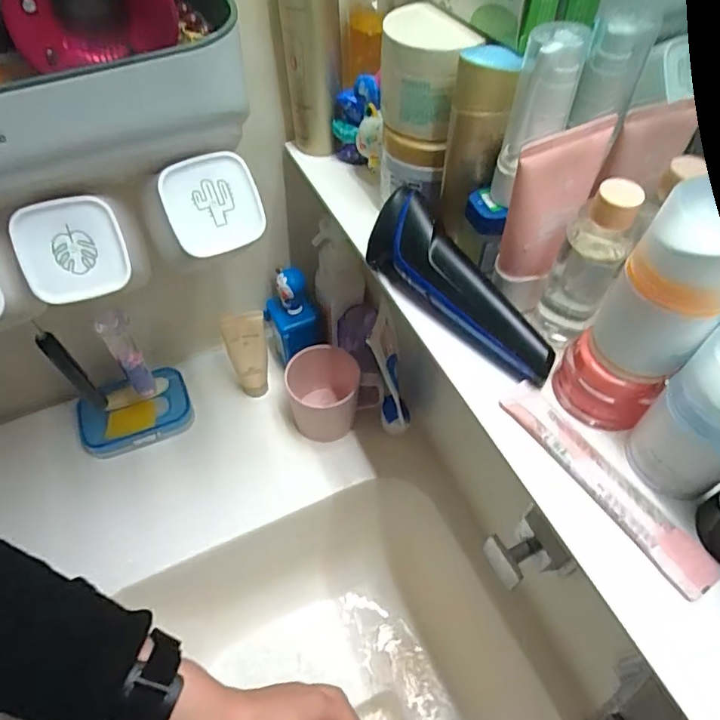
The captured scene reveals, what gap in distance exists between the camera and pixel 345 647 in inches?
23.48

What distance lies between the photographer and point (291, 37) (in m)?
0.398

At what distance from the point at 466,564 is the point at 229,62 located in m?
0.540

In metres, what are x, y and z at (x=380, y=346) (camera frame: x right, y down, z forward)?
(0.017, -0.012, 0.457)

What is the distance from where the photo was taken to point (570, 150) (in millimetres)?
273

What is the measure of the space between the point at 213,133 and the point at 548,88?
192 millimetres

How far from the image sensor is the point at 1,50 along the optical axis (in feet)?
0.885

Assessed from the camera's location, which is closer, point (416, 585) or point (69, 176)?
point (69, 176)

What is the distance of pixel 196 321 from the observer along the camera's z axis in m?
0.597

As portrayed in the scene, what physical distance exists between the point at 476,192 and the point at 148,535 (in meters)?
0.439

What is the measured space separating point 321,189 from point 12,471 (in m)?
0.418

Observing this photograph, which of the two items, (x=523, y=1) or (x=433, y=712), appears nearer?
(x=523, y=1)

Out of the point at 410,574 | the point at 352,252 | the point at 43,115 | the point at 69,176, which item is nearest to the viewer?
the point at 43,115

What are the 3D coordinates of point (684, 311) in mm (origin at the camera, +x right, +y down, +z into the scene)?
(145, -22, 238)

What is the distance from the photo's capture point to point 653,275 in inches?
9.24

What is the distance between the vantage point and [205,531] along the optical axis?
1.724 feet

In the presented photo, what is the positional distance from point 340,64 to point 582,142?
0.235 m

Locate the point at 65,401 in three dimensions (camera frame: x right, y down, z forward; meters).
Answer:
(-0.319, 0.045, 0.578)

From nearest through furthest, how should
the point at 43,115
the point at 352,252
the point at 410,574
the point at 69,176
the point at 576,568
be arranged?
1. the point at 43,115
2. the point at 69,176
3. the point at 576,568
4. the point at 352,252
5. the point at 410,574

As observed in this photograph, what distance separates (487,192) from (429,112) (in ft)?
0.202

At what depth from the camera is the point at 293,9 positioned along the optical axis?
0.379 meters

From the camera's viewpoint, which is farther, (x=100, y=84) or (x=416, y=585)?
(x=416, y=585)

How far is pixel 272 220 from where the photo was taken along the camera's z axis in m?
0.562
